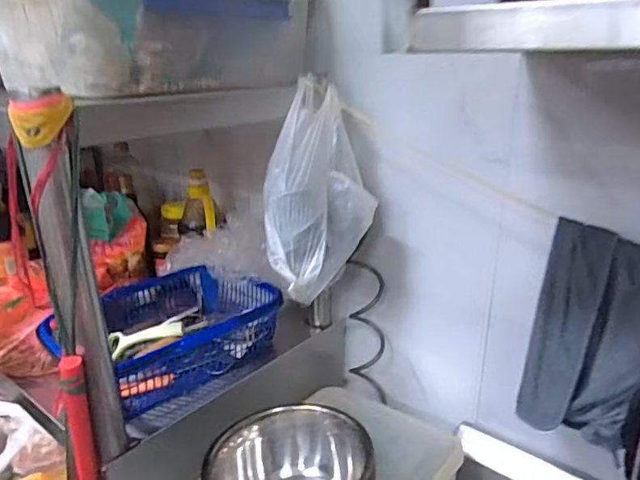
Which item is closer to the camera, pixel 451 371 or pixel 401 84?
pixel 401 84

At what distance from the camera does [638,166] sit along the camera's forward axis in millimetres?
667

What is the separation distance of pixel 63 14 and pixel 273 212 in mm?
343

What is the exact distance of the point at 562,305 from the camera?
645mm

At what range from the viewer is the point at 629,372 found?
0.610m

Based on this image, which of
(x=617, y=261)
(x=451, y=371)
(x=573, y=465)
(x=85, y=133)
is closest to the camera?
(x=617, y=261)

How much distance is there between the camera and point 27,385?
32.61 inches

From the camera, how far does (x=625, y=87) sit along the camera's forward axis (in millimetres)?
612

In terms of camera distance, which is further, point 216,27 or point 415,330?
point 415,330

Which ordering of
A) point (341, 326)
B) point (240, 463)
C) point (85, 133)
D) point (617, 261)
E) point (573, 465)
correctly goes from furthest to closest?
point (85, 133), point (341, 326), point (573, 465), point (240, 463), point (617, 261)

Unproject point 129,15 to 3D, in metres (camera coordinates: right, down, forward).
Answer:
(-0.230, -0.270, 0.615)

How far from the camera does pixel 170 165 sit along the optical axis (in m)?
1.246

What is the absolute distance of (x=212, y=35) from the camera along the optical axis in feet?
2.264

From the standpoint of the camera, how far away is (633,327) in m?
0.597

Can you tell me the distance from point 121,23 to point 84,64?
0.068 metres

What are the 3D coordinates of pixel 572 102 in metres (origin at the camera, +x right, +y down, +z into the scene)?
(0.320, -0.175, 0.646)

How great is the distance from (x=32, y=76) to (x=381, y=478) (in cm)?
73.3

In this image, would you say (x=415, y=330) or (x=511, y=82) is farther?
(x=415, y=330)

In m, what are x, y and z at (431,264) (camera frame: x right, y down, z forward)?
(0.195, 0.043, 0.896)

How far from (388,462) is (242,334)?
305 mm

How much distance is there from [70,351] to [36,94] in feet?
0.938

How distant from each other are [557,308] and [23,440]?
1.057m

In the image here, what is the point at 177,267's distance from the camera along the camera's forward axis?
100.4cm
